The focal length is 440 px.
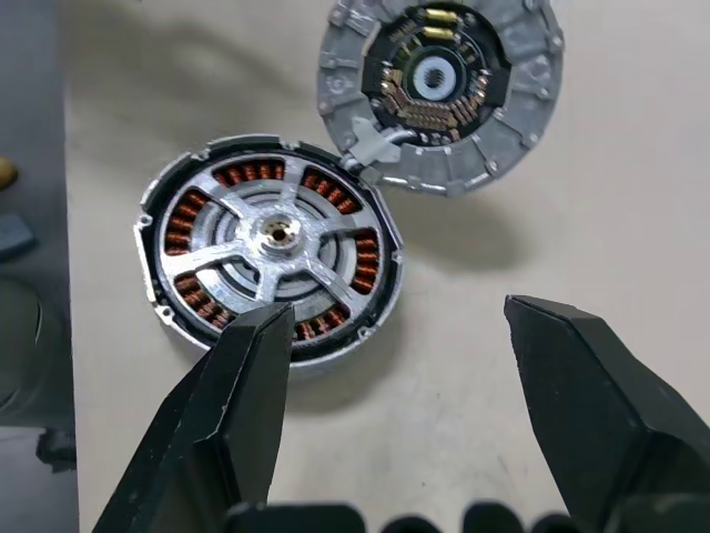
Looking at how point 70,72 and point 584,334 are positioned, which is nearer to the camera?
point 584,334

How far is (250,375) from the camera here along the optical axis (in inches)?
2.81

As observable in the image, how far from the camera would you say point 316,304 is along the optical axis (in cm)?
15.8

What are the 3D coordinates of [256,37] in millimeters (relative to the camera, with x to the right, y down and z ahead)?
(-51, -125, 238)

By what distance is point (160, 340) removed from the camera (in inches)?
6.27

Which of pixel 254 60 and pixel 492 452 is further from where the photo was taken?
pixel 254 60

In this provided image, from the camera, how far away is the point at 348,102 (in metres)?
0.17

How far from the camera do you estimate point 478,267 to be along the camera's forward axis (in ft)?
0.69

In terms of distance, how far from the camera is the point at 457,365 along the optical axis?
18.8 centimetres

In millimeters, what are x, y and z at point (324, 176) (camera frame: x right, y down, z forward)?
(-10, -37, 177)

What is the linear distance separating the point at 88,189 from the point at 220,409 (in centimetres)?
14.9

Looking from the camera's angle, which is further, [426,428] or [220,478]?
[426,428]

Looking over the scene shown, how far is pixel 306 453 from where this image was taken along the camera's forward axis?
156 millimetres

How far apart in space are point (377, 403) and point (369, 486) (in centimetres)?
3.0

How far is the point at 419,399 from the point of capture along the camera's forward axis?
177mm

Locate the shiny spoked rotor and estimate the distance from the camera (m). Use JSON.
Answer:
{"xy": [279, 234], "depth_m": 0.161}

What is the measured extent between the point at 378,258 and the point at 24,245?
892 mm

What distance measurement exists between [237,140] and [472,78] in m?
0.09
